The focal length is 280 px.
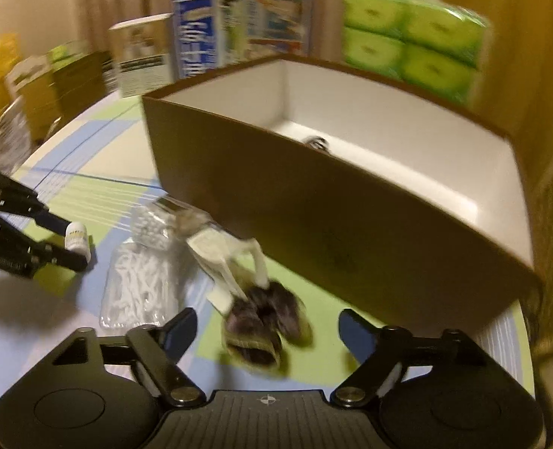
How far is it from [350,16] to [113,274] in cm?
55.9

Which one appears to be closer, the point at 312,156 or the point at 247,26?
the point at 312,156

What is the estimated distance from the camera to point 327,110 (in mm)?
391

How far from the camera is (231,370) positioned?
176 mm

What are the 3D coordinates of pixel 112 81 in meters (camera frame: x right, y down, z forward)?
(-0.876, -0.800, 1.201)

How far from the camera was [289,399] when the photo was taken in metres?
0.054

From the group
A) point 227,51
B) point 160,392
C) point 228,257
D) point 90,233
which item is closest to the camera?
point 160,392

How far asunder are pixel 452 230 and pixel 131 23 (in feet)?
2.231

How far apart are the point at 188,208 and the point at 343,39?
18.42 inches

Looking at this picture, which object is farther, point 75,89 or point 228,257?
point 75,89

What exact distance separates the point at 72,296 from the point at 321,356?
0.226 metres

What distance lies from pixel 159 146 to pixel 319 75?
24.8 centimetres

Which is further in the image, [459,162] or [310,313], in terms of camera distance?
[459,162]

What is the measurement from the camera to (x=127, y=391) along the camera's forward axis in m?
0.049

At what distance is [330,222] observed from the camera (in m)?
0.178

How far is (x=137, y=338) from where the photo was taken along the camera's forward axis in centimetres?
7.8

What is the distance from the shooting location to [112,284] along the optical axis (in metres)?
0.190

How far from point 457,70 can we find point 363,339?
1.488 feet

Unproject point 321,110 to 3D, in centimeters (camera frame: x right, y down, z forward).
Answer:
(6.8, -17.3, 39.7)

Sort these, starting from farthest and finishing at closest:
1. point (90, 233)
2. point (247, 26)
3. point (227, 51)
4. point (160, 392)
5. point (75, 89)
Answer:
point (75, 89) → point (227, 51) → point (247, 26) → point (90, 233) → point (160, 392)

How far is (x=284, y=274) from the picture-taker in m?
0.239

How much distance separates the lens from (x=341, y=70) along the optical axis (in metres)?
0.339

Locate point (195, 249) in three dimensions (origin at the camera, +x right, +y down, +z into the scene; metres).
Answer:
(-0.062, 0.019, 0.208)
